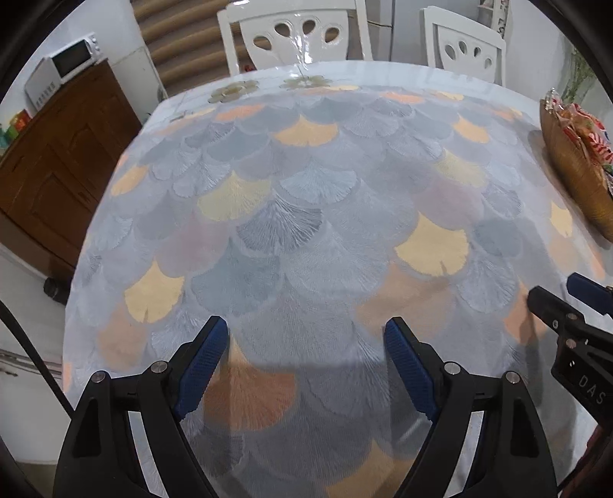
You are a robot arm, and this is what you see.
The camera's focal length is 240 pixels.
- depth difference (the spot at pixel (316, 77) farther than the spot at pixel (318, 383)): 18.1 cm
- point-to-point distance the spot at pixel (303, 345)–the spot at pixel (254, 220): 9.0 cm
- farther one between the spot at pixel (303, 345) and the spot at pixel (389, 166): the spot at pixel (389, 166)
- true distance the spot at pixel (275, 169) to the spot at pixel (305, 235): 6.7 cm
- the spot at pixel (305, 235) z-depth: 15.1 cm
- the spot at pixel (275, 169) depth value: 17.8 cm
